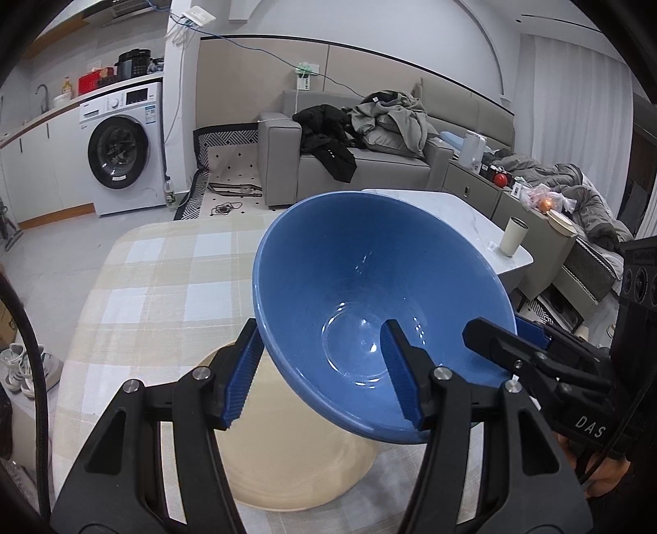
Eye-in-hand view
1. Point 261,94 is less than 2.7 metres from camera, true? (Y/N)
Y.
2. Point 260,191 is less than 1 metre from camera, true? (Y/N)
N.
3. Point 167,144 is less than 0.75 metres from camera, true? (Y/N)
N.
4. Point 395,171 is less than 0.9 metres from camera, true? (Y/N)
N.
5. Point 385,141 is less than 0.87 metres from camera, true? (Y/N)
N.
6. Point 225,77 is less than 4 metres from camera, true? (Y/N)
Y.
